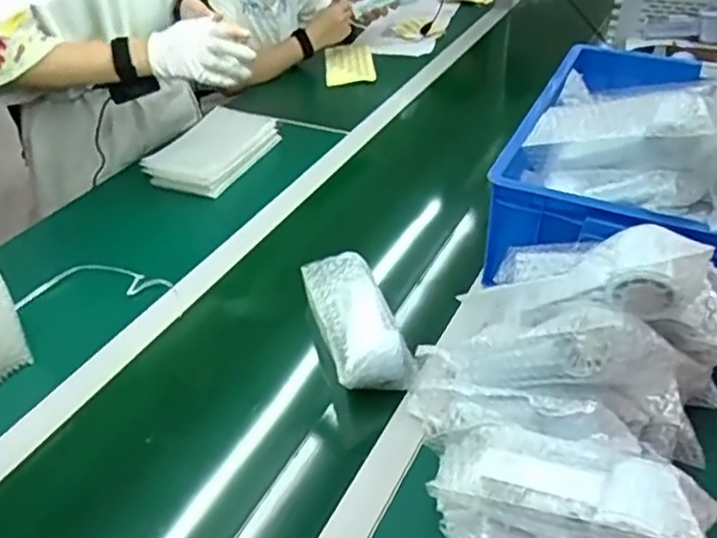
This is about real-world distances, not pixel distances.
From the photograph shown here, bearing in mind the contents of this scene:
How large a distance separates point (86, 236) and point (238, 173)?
285 mm

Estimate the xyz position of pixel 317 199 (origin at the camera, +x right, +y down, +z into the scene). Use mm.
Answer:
(-104, -175, 1673)

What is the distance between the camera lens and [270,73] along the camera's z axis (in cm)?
145.6

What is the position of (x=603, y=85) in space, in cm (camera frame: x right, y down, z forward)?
(38.0, -28.5, 103.6)

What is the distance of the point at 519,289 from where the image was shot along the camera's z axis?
0.603 meters

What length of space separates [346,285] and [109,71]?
18.24 inches

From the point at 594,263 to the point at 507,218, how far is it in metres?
0.205

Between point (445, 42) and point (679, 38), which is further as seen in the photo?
point (445, 42)

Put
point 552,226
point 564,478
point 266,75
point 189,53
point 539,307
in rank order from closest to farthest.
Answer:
point 564,478 < point 539,307 < point 552,226 < point 189,53 < point 266,75

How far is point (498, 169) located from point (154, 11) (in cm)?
61.6

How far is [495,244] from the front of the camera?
80.0 centimetres

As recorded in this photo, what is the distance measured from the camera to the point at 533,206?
74.0 centimetres

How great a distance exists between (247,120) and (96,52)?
318 mm

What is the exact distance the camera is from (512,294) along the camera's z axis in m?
0.610

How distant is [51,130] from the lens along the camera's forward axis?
1.057 m

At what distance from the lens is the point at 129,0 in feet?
3.240

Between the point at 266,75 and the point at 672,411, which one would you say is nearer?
the point at 672,411

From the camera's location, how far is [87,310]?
836 mm

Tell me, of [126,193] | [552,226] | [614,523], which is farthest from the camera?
[126,193]

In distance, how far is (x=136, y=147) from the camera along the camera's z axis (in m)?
1.105

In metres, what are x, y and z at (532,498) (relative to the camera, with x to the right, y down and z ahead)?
(0.136, 0.179, 0.521)

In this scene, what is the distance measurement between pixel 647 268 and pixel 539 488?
195mm
